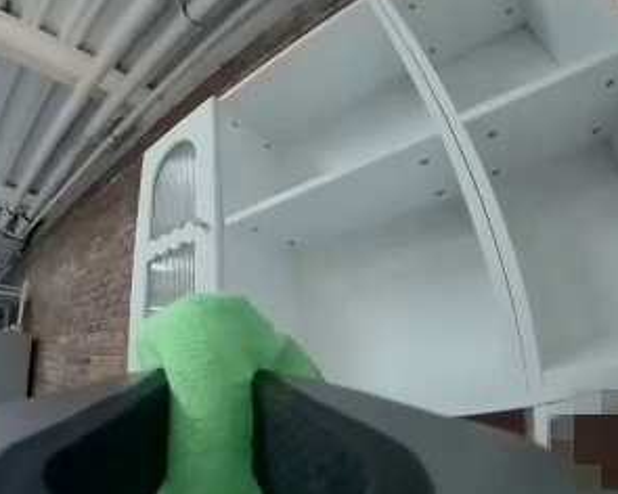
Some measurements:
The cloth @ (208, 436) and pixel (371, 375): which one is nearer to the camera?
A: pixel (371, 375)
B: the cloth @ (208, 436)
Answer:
B
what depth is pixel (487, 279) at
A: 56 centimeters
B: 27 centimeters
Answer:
A
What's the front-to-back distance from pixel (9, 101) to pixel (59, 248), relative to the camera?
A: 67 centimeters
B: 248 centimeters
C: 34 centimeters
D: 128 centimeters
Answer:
A
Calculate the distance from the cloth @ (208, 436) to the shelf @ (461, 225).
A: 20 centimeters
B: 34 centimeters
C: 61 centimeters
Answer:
C
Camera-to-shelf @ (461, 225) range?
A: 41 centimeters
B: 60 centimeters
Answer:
B
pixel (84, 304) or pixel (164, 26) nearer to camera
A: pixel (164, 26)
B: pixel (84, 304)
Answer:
A
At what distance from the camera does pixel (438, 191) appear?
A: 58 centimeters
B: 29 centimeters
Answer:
A
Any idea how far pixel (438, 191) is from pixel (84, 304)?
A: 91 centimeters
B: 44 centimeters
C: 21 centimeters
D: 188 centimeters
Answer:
D
